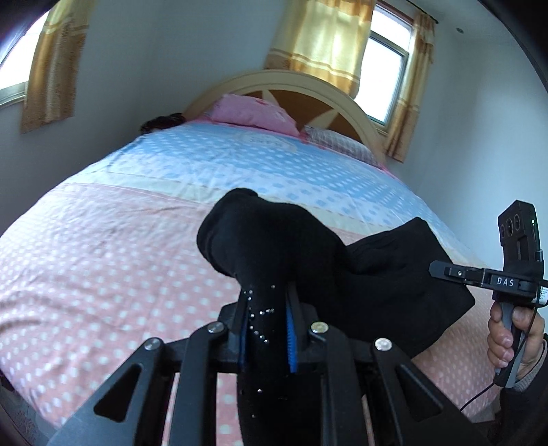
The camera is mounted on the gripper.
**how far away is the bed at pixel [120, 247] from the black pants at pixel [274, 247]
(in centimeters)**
Approximately 24.0 cm.

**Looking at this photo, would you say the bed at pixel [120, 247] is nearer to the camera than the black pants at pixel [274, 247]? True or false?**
False.

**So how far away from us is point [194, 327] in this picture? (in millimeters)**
Approximately 188 mm.

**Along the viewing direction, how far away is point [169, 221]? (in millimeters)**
Approximately 312 mm.

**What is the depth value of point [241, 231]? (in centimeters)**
Approximately 11.3 cm.

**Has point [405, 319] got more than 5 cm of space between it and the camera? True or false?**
True.

